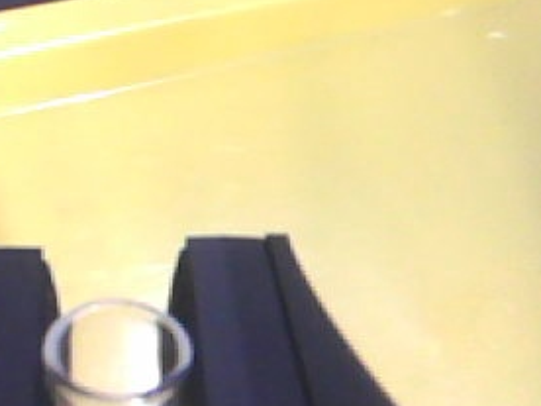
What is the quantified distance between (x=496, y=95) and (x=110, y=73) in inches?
6.14

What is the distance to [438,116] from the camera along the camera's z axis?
0.372 meters

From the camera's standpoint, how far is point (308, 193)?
0.343 meters

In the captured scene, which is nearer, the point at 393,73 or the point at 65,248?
the point at 65,248

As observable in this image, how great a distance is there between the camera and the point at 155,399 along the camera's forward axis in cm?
9.8

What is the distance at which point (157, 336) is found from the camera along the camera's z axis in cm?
10.7

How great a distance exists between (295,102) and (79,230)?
9.2cm

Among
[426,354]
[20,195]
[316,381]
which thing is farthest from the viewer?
[426,354]

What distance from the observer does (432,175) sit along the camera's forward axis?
36.7 cm

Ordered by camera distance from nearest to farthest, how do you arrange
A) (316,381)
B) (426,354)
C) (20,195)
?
(316,381) < (20,195) < (426,354)

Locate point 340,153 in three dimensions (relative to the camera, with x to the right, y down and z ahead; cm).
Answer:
(2.4, -1.7, 35.1)

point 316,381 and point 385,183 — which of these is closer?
point 316,381

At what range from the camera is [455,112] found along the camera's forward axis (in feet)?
1.232

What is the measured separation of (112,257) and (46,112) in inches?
2.03

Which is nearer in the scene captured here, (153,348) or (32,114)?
(153,348)

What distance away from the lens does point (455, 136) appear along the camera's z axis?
374mm

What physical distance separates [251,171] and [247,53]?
4.2 centimetres

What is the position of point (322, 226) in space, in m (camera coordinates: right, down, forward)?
(0.017, 0.008, 0.344)

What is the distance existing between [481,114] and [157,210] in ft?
0.445

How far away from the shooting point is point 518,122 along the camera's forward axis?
0.387 metres

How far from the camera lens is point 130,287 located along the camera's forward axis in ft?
1.020

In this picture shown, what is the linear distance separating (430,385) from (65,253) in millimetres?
134

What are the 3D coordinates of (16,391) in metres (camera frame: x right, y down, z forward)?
(-0.024, 0.018, 0.092)
